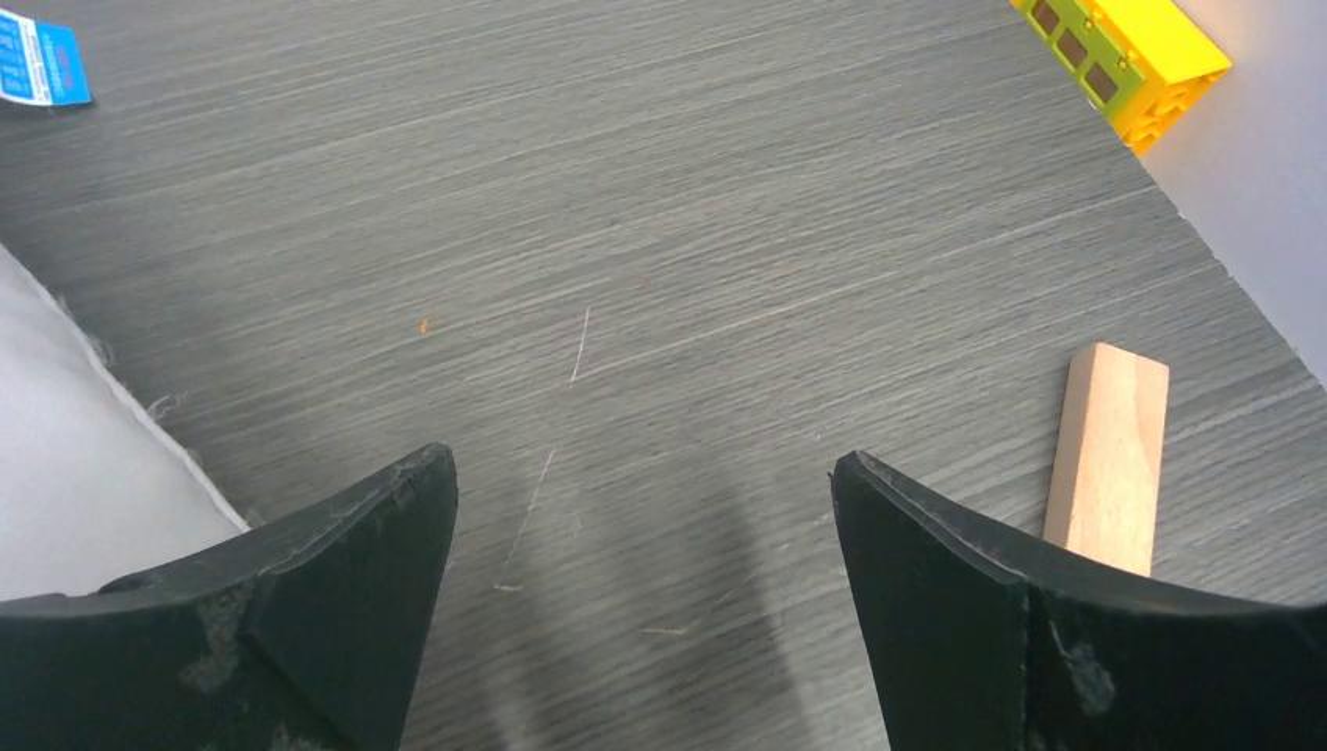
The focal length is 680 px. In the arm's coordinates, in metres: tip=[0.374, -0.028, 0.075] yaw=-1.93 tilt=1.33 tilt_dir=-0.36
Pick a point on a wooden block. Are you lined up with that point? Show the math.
Wooden block: pixel (1113, 454)
Where the gripper would land if lowered vertically: (640, 534)
Error right in the image ≈ 0.146 m
Error up in the image ≈ 0.023 m
Image right, in the arm's axes = (cos(yaw), sin(yaw)) = (cos(-1.93), sin(-1.93)) = (-0.352, -0.936)
Image up, in the arm's axes = (-sin(yaw), cos(yaw)) = (0.936, -0.352)
Move = error right × image right + error up × image up = 0.146 × (-0.352, -0.936) + 0.023 × (0.936, -0.352) = (-0.030, -0.145) m
New position = tip + move = (0.374, -0.028) + (-0.030, -0.145) = (0.344, -0.173) m
Length of the move = √((-0.030)² + (-0.145)²) = 0.148 m
Lined up (within 0.02 m)? 0.148 ≥ 0.02, so no
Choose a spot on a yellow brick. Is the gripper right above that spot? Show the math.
Yellow brick: pixel (1127, 47)
Where the gripper would land if lowered vertically: (640, 534)
Error right in the image ≈ 0.201 m
Error up in the image ≈ 0.201 m
Image right, in the arm's axes = (cos(yaw), sin(yaw)) = (cos(-1.93), sin(-1.93)) = (-0.352, -0.936)
Image up, in the arm's axes = (-sin(yaw), cos(yaw)) = (0.936, -0.352)
Move = error right × image right + error up × image up = 0.201 × (-0.352, -0.936) + 0.201 × (0.936, -0.352) = (0.117, -0.259) m
New position = tip + move = (0.374, -0.028) + (0.117, -0.259) = (0.491, -0.287) m
Length of the move = √(0.117² + (-0.259)²) = 0.284 m
Lined up (within 0.02 m)? 0.284 ≥ 0.02, so no
